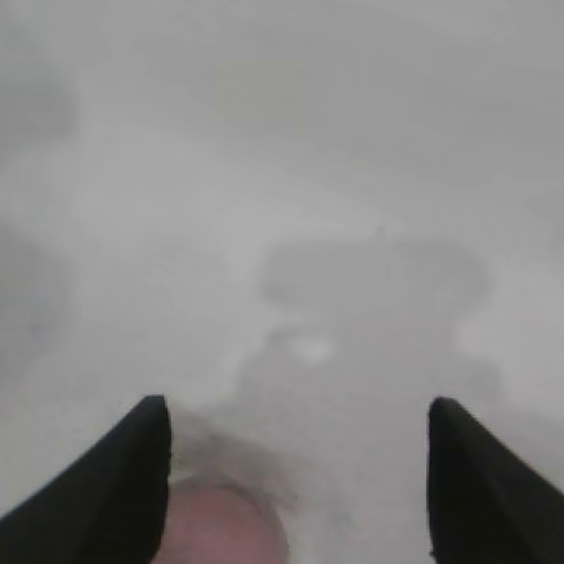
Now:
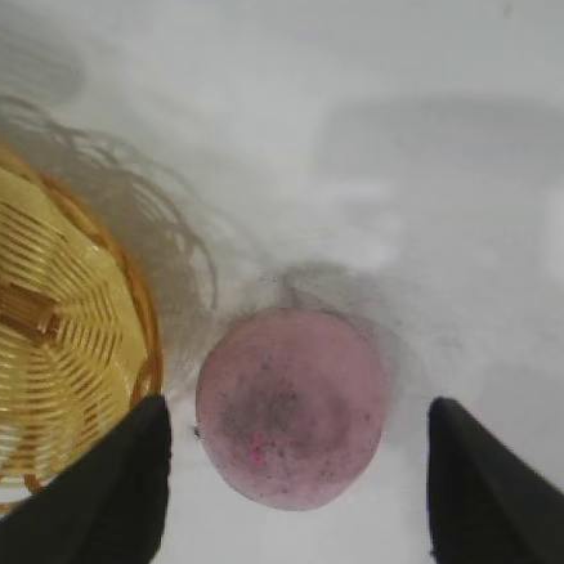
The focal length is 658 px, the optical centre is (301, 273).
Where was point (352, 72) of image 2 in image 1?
[251, 268]
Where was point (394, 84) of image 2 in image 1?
[288, 279]
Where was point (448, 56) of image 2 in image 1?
[332, 258]
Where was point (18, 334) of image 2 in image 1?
out of view
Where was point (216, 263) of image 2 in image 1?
hidden
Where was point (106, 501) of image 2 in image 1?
on the gripper
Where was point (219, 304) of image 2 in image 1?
hidden
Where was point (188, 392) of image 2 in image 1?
hidden
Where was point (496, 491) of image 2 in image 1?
on the gripper
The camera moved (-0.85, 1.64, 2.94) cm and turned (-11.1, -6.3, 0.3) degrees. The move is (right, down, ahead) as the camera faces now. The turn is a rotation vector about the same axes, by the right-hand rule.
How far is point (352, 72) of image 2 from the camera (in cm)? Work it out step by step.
In image 1: (251, 268)
Lens distortion: small
With the camera's turn undone = (251, 268) rotated by (11.1, 6.3, -0.3) degrees = (323, 139)
Shift in y = 139 - 72 = 67 px
Pixels from centre = 139 - 273 = -134 px
Depth = (focal length * move down - pixels from centre * move ahead) / shift = (658 * 1.64 - (-134) * 2.94) / 67 = (1079.12 - (-393.96)) / 67 = 1473.08 / 67 = 22.0 cm
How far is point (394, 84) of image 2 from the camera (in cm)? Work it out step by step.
In image 1: (288, 279)
Lens distortion: small
With the camera's turn undone = (288, 279) rotated by (11.1, 6.3, -0.3) degrees = (361, 150)
Shift in y = 150 - 84 = 66 px
Pixels from centre = 150 - 273 = -123 px
Depth = (focal length * move down - pixels from centre * move ahead) / shift = (658 * 1.64 - (-123) * 2.94) / 66 = (1079.12 - (-361.62)) / 66 = 1440.74 / 66 = 21.8 cm
